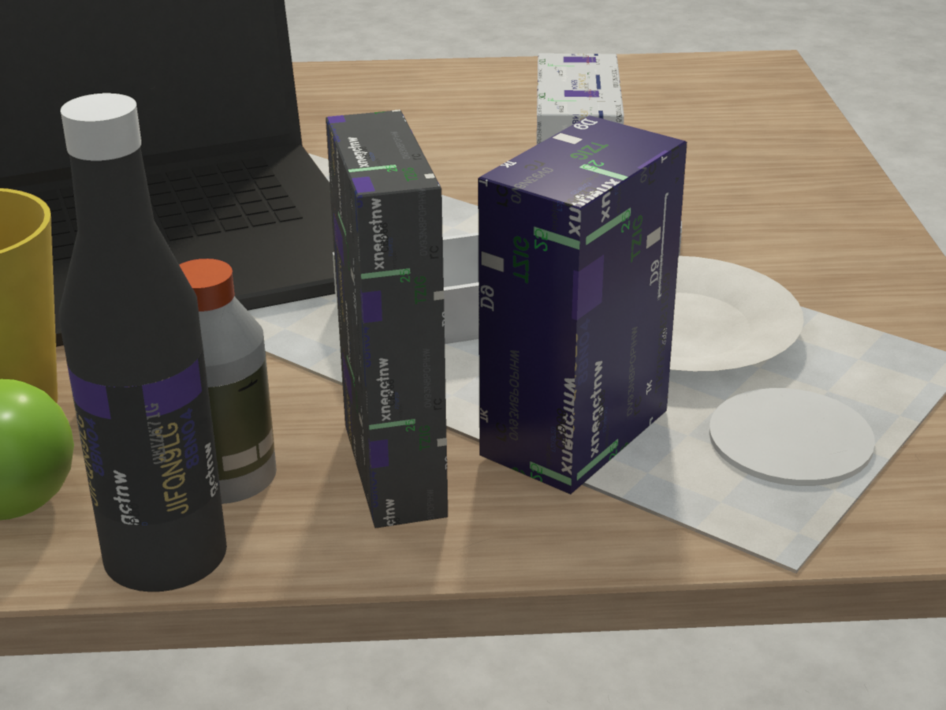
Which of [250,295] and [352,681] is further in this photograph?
[352,681]

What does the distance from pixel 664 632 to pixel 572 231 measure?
0.954 m

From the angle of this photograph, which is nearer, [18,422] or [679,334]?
[18,422]

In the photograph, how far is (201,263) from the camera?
2.333 feet

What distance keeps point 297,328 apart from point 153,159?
0.256 m

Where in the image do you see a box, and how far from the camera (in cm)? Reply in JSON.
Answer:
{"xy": [390, 313], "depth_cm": 66.1}

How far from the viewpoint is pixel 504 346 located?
724mm

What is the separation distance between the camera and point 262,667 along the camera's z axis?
1.497 meters

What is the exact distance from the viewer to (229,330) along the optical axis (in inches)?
27.64

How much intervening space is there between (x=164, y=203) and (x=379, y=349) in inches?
15.66

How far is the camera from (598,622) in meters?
0.692

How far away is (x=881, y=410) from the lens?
0.806 meters

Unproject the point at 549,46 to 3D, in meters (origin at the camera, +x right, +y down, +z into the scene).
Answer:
(0.166, -0.664, 3.116)

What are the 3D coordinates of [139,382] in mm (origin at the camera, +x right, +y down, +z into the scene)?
(-144, 12, 623)

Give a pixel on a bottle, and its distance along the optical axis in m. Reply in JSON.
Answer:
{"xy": [136, 365], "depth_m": 0.618}

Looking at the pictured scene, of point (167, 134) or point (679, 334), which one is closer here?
point (679, 334)

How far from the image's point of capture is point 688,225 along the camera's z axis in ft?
3.321

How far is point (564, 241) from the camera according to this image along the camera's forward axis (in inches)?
26.41

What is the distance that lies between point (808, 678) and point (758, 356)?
2.457ft
